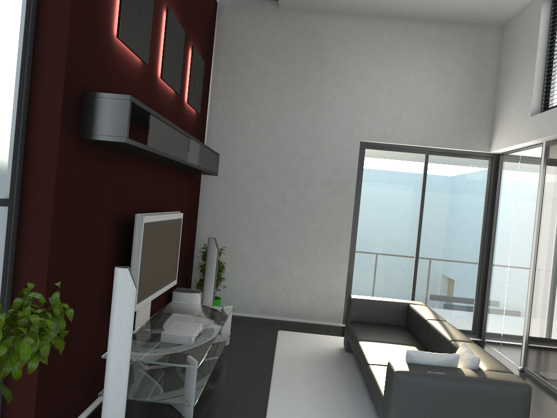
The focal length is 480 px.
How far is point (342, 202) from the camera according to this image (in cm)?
698

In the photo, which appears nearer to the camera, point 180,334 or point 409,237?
point 180,334

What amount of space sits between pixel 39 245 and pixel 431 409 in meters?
2.65

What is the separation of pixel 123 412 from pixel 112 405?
0.09m

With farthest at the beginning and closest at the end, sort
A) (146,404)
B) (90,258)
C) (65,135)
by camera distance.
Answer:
1. (146,404)
2. (90,258)
3. (65,135)

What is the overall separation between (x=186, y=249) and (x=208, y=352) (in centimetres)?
202

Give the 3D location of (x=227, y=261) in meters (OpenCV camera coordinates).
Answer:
(-0.75, 0.77, 7.05)

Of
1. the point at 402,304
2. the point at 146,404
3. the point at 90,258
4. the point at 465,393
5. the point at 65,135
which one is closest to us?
the point at 65,135

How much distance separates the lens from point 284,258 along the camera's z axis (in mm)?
7021

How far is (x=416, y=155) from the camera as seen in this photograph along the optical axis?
7.04 m

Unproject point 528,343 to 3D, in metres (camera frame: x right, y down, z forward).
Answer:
(2.91, 1.57, 5.61)

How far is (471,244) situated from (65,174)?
5.87 metres

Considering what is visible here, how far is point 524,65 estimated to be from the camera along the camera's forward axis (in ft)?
19.9

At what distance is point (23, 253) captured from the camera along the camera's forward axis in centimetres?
282

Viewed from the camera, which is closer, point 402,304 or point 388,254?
point 402,304

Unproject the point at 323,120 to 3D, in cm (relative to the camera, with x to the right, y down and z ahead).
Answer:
(65, -129, 698)

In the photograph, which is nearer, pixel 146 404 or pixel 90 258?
pixel 90 258

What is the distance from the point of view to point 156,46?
4.42 m

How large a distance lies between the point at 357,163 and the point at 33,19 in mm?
4923

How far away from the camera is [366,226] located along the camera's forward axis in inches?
279

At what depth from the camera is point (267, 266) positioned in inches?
277

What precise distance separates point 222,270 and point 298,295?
1.19m

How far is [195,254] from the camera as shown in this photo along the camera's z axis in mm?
7065
